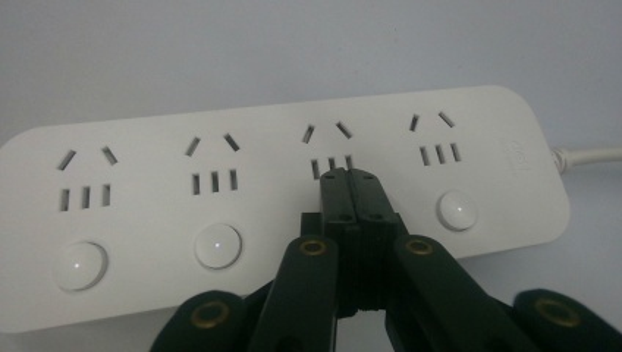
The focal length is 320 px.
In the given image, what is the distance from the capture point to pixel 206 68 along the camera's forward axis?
159 millimetres

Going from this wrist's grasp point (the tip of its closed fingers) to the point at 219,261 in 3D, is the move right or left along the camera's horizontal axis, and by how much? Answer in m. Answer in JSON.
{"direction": "left", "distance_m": 0.037}

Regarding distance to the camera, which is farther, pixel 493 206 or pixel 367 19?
pixel 367 19

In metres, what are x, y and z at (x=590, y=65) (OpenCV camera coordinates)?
(0.161, -0.064, 0.182)

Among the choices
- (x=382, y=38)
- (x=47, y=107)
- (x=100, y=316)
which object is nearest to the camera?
(x=100, y=316)

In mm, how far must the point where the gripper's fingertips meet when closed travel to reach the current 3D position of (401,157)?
30

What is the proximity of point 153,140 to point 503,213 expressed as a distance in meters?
0.128

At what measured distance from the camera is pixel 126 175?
10.7 cm

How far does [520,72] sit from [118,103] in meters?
0.211

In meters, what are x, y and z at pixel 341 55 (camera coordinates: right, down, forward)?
(0.017, -0.065, 0.169)

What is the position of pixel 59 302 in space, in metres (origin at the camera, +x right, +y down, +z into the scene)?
(-0.074, 0.037, 0.093)

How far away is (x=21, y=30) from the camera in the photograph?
0.157 metres

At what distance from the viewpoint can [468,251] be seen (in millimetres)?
109

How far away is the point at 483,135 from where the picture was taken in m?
0.124

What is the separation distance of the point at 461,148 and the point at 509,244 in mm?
38

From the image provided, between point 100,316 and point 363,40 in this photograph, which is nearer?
point 100,316

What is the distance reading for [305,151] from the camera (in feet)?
0.378

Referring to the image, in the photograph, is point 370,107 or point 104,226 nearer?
point 104,226

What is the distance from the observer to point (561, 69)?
0.587 ft

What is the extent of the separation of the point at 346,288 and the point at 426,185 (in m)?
0.055

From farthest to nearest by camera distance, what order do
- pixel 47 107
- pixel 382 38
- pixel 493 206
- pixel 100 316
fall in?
pixel 382 38, pixel 47 107, pixel 493 206, pixel 100 316

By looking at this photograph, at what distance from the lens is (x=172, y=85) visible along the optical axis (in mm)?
154

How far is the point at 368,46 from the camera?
0.565ft

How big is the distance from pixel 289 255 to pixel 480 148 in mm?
92

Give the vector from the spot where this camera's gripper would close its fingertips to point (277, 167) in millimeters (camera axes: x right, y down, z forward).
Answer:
(-20, -11, 0)

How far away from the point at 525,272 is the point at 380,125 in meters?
0.095

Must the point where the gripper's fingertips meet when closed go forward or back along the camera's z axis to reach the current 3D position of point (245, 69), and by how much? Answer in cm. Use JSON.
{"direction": "forward", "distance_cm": 4.9}
